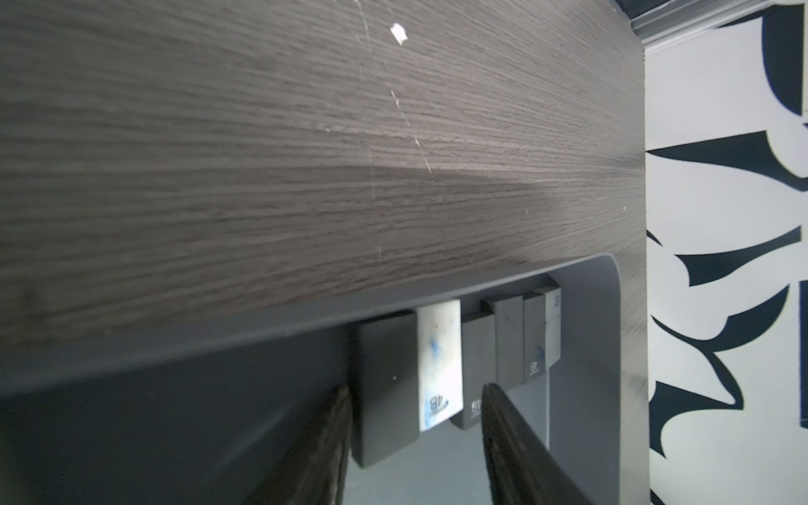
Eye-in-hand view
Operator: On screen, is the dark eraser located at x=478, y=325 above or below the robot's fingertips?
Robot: The dark eraser located at x=478, y=325 appears above the robot's fingertips in the picture.
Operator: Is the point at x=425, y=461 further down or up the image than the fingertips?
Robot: In the image, the point at x=425, y=461 appears further down.
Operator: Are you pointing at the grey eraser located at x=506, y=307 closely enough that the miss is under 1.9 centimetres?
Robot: no
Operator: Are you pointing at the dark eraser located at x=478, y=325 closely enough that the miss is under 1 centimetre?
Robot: no
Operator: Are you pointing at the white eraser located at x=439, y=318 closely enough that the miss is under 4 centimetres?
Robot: yes
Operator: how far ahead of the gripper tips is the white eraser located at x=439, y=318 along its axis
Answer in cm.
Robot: 2.4 centimetres in the pointing direction.
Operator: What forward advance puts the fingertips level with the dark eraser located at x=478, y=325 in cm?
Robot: 3.5 centimetres or so.
